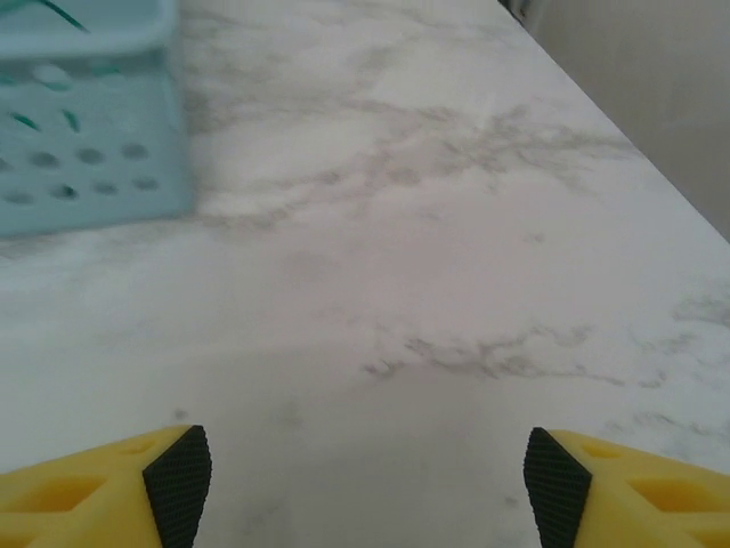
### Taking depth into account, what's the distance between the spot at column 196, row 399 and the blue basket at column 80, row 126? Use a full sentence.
Going straight from the spot at column 196, row 399 to the blue basket at column 80, row 126 covers 0.098 m.

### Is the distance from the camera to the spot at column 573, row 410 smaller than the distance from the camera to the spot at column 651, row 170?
Yep.

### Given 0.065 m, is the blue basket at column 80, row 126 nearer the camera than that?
Nope.

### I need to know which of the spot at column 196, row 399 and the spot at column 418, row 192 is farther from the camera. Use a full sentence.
In terms of distance to the camera, between the spot at column 196, row 399 and the spot at column 418, row 192 the larger belongs to the spot at column 418, row 192.

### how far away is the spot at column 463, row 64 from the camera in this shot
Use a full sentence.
The depth of the spot at column 463, row 64 is 0.312 m.

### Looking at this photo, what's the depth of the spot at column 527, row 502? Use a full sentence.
In this image, the depth of the spot at column 527, row 502 is roughly 0.142 m.

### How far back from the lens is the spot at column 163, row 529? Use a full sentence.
From where the picture was taken, the spot at column 163, row 529 is about 0.076 m away.

